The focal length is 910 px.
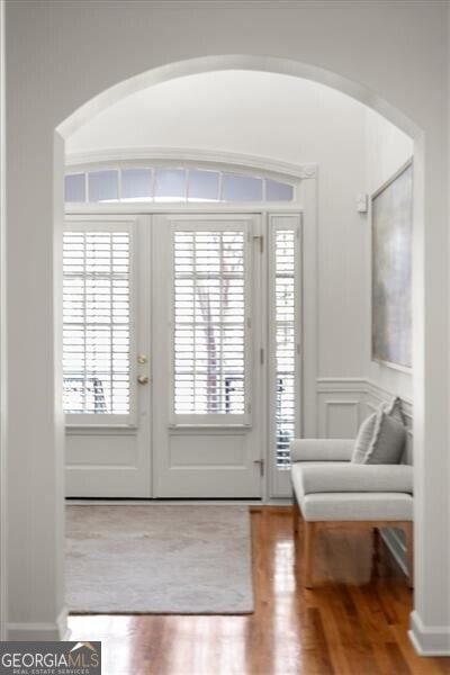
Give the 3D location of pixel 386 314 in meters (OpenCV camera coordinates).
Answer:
(1.04, -0.15, 5.89)

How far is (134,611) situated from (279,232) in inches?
134

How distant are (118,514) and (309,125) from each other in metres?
3.21

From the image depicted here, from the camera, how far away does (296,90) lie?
22.5ft

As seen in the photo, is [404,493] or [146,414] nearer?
[404,493]

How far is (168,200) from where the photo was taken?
6957mm

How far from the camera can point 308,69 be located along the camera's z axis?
3.84m

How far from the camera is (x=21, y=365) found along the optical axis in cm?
380

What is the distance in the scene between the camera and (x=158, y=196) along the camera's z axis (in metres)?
6.96

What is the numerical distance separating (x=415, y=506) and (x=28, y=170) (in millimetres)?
2197

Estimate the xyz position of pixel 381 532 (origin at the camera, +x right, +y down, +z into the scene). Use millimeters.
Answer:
(999, 1243, 5797)

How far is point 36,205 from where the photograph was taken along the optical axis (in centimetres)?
378

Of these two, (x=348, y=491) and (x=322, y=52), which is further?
(x=348, y=491)

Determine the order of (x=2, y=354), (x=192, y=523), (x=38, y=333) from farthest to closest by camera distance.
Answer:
(x=192, y=523)
(x=38, y=333)
(x=2, y=354)

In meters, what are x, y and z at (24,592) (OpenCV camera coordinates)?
(-0.84, 1.07, 3.81)

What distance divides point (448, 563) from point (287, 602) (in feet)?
3.23

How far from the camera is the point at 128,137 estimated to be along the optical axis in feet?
22.6

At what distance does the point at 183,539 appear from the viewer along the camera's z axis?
19.0 ft

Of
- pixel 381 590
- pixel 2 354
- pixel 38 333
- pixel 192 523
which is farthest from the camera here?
pixel 192 523

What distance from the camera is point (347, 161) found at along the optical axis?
6.86 m

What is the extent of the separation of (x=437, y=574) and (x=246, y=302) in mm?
3418

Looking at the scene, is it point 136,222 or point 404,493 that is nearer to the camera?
point 404,493

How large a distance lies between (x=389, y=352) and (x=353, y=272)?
4.14 ft
